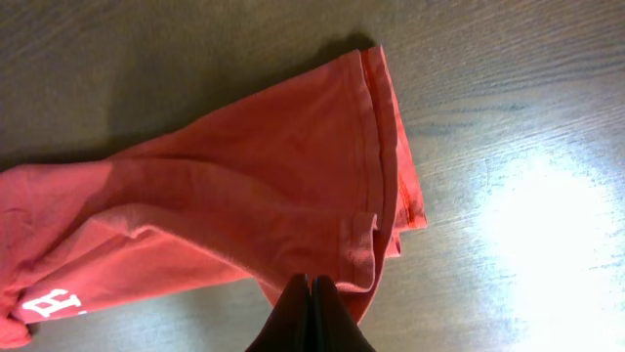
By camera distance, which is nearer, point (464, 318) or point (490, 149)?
point (490, 149)

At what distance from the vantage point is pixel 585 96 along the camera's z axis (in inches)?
8.40

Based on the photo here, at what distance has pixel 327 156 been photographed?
234mm

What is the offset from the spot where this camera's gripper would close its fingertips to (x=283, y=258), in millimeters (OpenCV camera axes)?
(-20, 29, 148)

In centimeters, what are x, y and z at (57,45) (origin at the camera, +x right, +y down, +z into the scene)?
(-20.1, -10.3, 24.9)

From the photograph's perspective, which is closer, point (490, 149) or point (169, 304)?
point (490, 149)

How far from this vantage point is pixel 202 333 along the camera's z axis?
34.9 cm

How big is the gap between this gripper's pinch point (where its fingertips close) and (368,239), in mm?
134

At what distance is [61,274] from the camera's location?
30.9 centimetres

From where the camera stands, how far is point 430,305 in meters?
0.294

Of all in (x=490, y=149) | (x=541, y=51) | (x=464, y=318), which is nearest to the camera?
(x=541, y=51)

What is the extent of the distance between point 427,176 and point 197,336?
300 millimetres

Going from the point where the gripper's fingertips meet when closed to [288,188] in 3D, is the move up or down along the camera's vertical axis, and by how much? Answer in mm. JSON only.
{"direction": "up", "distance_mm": 25}

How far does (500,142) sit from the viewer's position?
232mm

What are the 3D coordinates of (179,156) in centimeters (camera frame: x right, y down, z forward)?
(-10.8, -1.5, 26.1)

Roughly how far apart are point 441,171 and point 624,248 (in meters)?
0.159

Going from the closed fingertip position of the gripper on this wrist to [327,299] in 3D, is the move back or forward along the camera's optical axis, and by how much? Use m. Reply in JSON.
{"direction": "back", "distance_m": 0.020}

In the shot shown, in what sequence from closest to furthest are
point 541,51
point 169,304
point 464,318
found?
point 541,51, point 464,318, point 169,304

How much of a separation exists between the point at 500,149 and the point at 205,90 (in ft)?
0.748

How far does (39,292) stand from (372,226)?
34.9 cm

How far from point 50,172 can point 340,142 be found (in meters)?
0.258

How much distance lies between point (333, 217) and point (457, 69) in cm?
13.5

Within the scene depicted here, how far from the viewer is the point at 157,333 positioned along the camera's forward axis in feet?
1.178

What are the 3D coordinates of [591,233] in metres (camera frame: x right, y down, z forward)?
(0.223, 0.046, 0.248)

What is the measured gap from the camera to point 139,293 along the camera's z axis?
31.8 cm

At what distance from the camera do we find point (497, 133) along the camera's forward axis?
9.05 inches

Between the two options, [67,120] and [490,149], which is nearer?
[490,149]
